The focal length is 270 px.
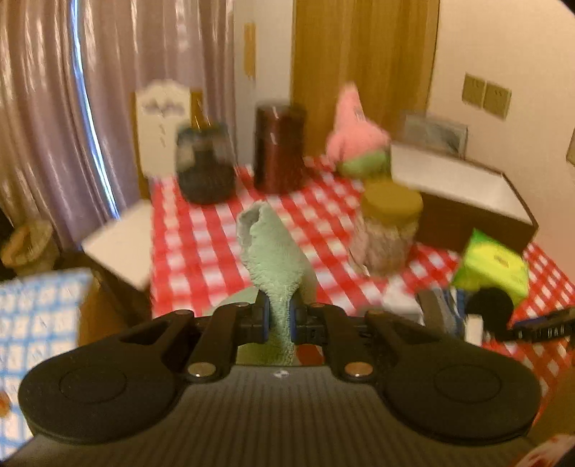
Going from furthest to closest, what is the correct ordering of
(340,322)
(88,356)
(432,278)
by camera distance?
(432,278) → (340,322) → (88,356)

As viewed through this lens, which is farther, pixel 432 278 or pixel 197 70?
pixel 197 70

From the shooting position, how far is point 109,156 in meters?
1.250

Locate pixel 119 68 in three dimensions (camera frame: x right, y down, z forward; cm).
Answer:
(-82.5, -81.0, 100.1)

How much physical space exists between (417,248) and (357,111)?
1.248ft

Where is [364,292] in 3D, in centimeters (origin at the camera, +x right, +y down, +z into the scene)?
(12.9, 10.1, 39.2)

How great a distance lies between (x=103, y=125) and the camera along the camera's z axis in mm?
1135

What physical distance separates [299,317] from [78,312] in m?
0.810

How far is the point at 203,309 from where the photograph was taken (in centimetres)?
35.3

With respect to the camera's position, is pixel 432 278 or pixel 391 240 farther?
pixel 432 278

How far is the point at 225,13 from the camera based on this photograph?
1.024 meters

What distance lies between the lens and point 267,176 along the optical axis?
1.849ft

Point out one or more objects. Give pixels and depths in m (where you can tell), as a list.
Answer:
- pale green cloth (270, 251)
- red checked tablecloth (201, 247): 0.452 m

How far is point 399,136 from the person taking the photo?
68.3 cm

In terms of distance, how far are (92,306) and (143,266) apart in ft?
0.779

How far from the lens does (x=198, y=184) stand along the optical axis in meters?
0.507

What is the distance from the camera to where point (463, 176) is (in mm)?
571

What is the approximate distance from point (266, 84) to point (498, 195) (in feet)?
2.474
